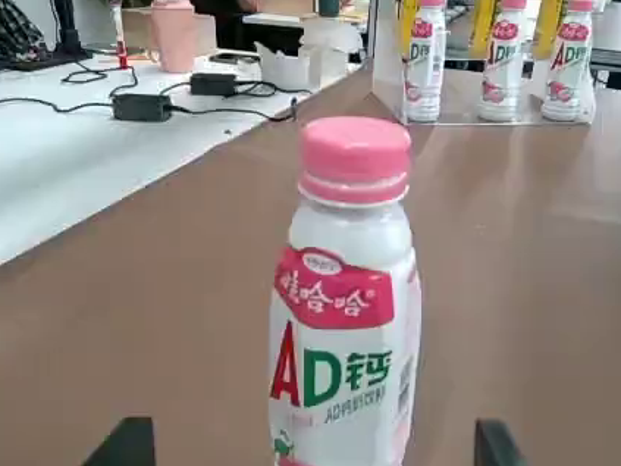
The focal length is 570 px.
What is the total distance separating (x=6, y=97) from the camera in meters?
1.045

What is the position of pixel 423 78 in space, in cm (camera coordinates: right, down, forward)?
(18.4, -24.9, 91.7)

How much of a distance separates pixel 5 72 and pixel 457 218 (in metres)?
1.049

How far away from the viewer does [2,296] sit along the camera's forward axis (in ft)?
1.538

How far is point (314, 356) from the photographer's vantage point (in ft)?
0.711

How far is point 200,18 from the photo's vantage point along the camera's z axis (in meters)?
1.406

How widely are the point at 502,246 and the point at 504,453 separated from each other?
1.532ft

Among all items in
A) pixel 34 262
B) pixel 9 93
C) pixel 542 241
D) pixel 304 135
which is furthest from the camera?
pixel 9 93

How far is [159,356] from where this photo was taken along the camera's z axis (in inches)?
15.89

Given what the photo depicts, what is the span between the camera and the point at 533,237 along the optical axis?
0.575m

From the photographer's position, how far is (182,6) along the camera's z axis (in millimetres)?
1215

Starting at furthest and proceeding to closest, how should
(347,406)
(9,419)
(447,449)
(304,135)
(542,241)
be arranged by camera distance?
(542,241) > (9,419) > (447,449) > (347,406) > (304,135)

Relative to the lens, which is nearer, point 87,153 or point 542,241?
point 542,241

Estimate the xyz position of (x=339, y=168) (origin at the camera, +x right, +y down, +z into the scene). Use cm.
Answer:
(1.0, -2.2, 19.3)

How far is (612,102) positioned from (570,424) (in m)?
0.979

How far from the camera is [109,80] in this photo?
3.892ft

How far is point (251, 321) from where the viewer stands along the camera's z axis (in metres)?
0.442

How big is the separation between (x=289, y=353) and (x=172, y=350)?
206mm

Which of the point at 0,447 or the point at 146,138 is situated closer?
the point at 0,447

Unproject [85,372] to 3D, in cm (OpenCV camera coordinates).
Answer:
(-14.9, 9.3, 38.8)

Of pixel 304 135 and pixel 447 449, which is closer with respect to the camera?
pixel 304 135

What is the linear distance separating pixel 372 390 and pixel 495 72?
83.4 centimetres

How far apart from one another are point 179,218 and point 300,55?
26.48 inches
